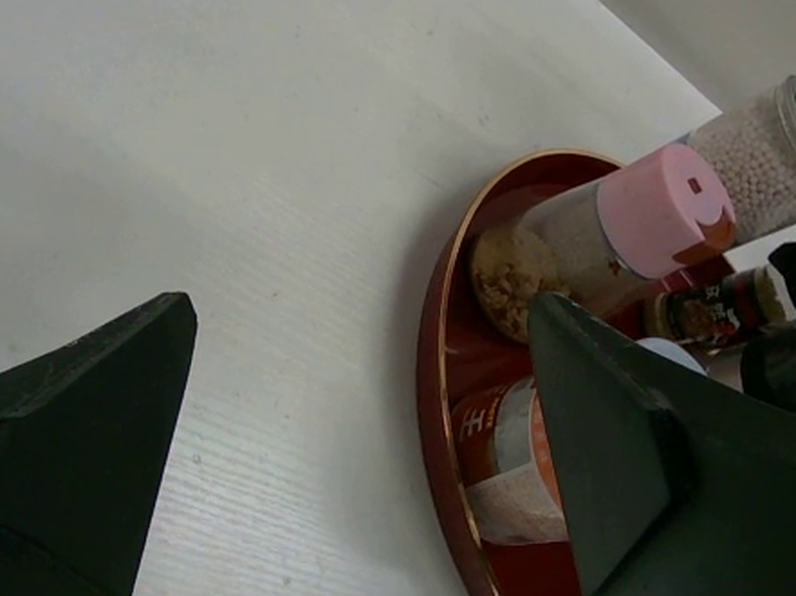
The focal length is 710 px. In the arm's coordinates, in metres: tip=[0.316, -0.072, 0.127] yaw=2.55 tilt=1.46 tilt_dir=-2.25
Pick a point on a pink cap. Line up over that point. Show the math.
Pink cap: at (665, 206)
Spot straight below the gripper: (152, 430)
Offset right in the image ≈ 0.141 m
Offset up in the image ≈ 0.081 m
Image right, in the arm's axes = (cos(yaw), sin(yaw)) = (cos(2.55), sin(2.55)) = (-0.830, 0.558)
Image up, in the arm's axes = (-sin(yaw), cos(yaw)) = (-0.558, -0.830)
Move = offset right × image right + offset up × image up = 0.141 × (-0.830, 0.558) + 0.081 × (-0.558, -0.830) = (-0.162, 0.011) m
New position = tip + move = (0.316, -0.072) + (-0.162, 0.011) = (0.154, -0.061) m
Length of the move = √((-0.162)² + 0.011²) = 0.162 m
Lined up already (within 0.02 m)? 0.162 ≥ 0.02, so no
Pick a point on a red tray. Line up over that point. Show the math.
Red tray: at (524, 586)
Spot straight below the gripper: (152, 430)
Offset right in the image ≈ 0.162 m
Offset up in the image ≈ -0.039 m
Image right, in the arm's axes = (cos(yaw), sin(yaw)) = (cos(2.55), sin(2.55)) = (-0.830, 0.558)
Image up, in the arm's axes = (-sin(yaw), cos(yaw)) = (-0.558, -0.830)
Move = offset right × image right + offset up × image up = 0.162 × (-0.830, 0.558) + (-0.039) × (-0.558, -0.830) = (-0.113, 0.123) m
New position = tip + move = (0.316, -0.072) + (-0.113, 0.123) = (0.203, 0.051) m
Length of the move = √((-0.113)² + 0.123²) = 0.167 m
Lined up already (within 0.02 m)? 0.167 ≥ 0.02, so no
